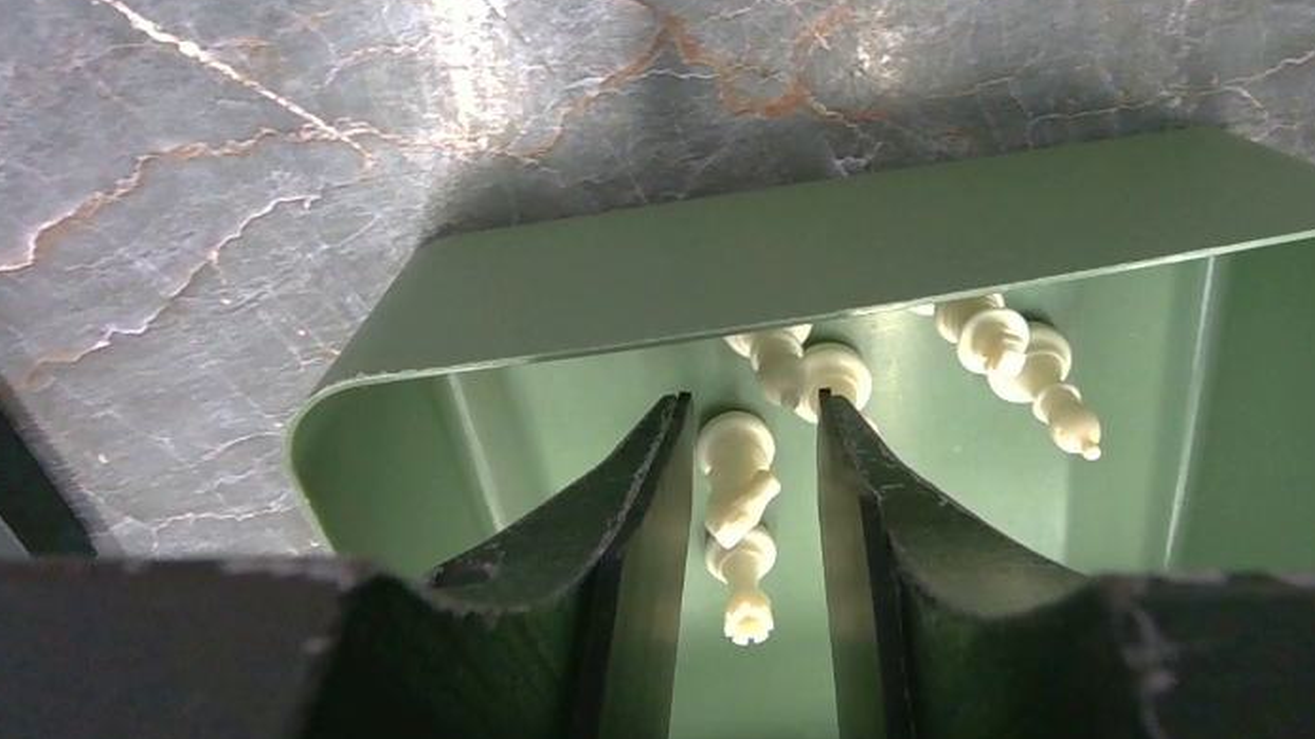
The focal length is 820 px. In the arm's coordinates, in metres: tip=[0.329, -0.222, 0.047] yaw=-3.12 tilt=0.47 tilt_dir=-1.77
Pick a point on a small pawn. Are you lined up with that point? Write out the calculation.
Small pawn: at (736, 436)
Where the gripper would land: (741, 355)
Error right in the picture: about -0.001 m
Error up in the picture: about -0.024 m
Picture right, in the arm's axes = (cos(yaw), sin(yaw)) = (cos(-3.12), sin(-3.12)) = (-1.000, -0.022)
Picture up, in the arm's axes = (-sin(yaw), cos(yaw)) = (0.022, -1.000)
Move = error right * picture right + error up * picture up = -0.001 * (-1.000, -0.022) + (-0.024) * (0.022, -1.000) = (0.000, 0.024) m
New position = tip + move = (0.329, -0.222) + (0.000, 0.024) = (0.329, -0.198) m
Distance to move = sqrt(0.000^2 + 0.024^2) = 0.024 m
Lined up (within 0.02 m)? 0.024 >= 0.02, so no
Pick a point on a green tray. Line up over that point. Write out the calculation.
Green tray: at (1255, 290)
Where the gripper would land: (741, 355)
Error right in the picture: about 0.113 m
Error up in the picture: about 0.010 m
Picture right, in the arm's axes = (cos(yaw), sin(yaw)) = (cos(-3.12), sin(-3.12)) = (-1.000, -0.022)
Picture up, in the arm's axes = (-sin(yaw), cos(yaw)) = (0.022, -1.000)
Move = error right * picture right + error up * picture up = 0.113 * (-1.000, -0.022) + 0.010 * (0.022, -1.000) = (-0.113, -0.012) m
New position = tip + move = (0.329, -0.222) + (-0.113, -0.012) = (0.216, -0.234) m
Distance to move = sqrt((-0.113)^2 + (-0.012)^2) = 0.114 m
Lined up before moving (within 0.02 m)? 0.114 >= 0.02, so no
